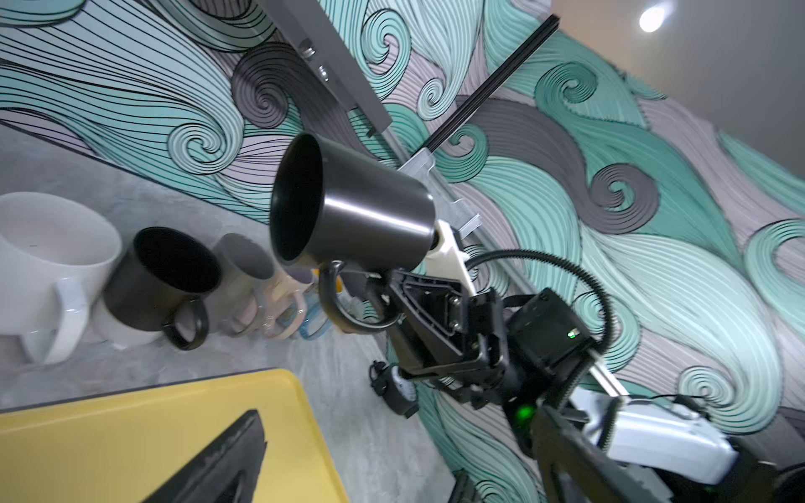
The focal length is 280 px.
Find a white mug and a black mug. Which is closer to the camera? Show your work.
White mug: pixel (71, 245), depth ≈ 27.7 cm
Black mug: pixel (353, 212), depth ≈ 17.5 cm
Compare the depths: 17.5 < 27.7
Closer to the camera: black mug
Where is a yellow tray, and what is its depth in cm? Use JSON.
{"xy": [93, 449], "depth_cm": 23.7}
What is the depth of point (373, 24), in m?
0.577
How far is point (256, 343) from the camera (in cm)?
45.5
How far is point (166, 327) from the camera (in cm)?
30.9
